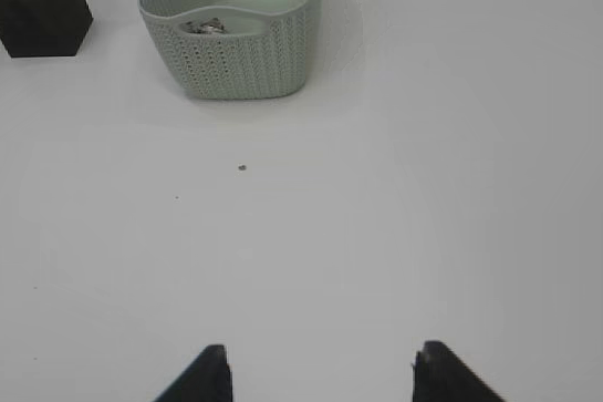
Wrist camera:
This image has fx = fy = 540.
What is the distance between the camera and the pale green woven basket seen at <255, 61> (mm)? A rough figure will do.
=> Around 468 mm.
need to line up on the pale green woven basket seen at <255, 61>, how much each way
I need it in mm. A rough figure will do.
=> Left: 49 mm; up: 23 mm.
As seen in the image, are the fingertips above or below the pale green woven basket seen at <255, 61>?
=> Below.
